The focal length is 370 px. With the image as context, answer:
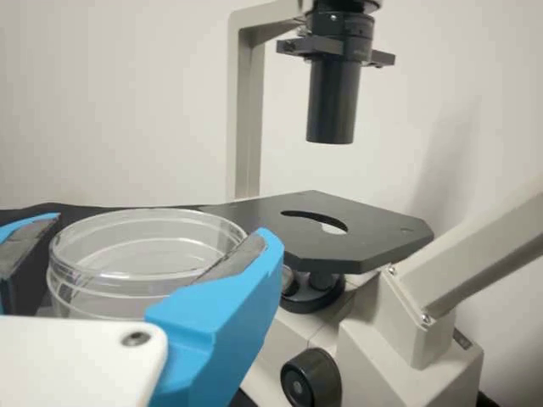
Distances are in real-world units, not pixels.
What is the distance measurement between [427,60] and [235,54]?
1.021 ft

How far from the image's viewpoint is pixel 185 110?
1025 millimetres

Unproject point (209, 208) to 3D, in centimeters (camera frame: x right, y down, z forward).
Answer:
(-6.7, 0.6, 39.4)

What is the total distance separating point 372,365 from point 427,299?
0.208 feet

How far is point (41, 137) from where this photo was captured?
3.302 feet

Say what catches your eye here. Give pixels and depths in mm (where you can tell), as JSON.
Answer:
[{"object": "stage", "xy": [356, 230], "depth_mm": 345}, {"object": "dish", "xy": [140, 255]}, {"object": "tube", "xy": [333, 94], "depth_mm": 323}]

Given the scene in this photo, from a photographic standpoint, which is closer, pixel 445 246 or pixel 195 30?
pixel 445 246

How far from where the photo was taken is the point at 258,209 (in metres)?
0.397

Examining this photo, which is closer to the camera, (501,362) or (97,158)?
(501,362)

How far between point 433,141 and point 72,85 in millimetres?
897

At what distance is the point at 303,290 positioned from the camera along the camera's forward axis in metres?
0.358

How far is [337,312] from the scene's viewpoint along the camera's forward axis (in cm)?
34.7

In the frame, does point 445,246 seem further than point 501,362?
No

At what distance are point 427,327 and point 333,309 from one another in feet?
0.321

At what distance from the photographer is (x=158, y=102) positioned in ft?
3.318

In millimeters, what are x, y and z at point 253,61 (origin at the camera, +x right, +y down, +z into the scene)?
(-21, -162, 426)

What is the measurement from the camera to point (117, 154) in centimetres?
104.4

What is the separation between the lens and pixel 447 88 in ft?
1.752
